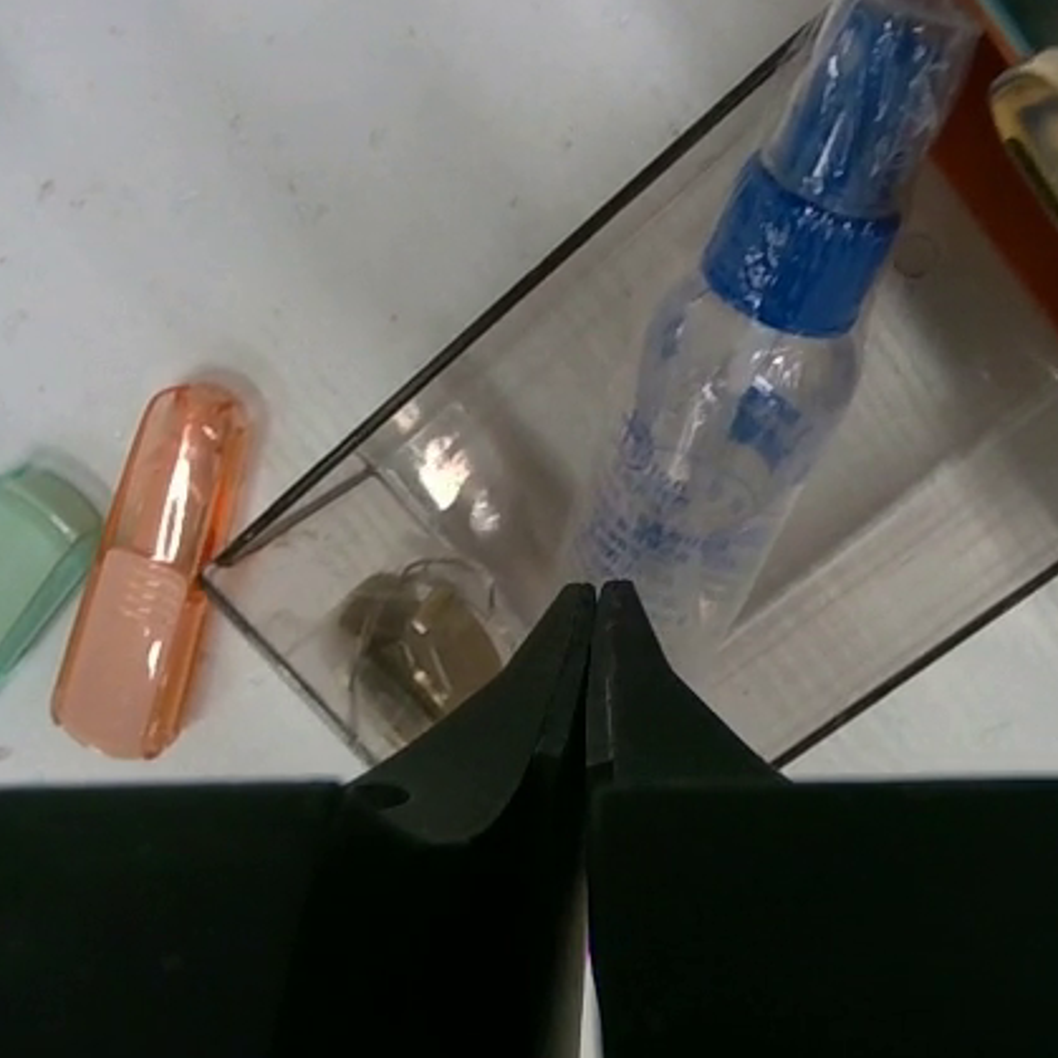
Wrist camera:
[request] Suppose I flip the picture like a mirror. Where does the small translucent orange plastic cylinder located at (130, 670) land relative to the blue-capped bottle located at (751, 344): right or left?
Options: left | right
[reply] right
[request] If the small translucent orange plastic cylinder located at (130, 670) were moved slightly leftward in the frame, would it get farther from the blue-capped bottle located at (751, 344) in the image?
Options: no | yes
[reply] yes
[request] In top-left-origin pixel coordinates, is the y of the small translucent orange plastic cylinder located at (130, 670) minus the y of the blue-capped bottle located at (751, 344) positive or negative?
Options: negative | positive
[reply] positive
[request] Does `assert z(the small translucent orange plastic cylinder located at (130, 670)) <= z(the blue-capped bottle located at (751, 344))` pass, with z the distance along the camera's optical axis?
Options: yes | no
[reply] no
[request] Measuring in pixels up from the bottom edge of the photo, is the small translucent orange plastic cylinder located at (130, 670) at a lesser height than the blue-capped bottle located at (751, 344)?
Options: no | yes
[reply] yes
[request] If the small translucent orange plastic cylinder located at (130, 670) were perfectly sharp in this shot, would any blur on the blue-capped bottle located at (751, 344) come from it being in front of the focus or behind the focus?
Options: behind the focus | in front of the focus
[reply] in front of the focus
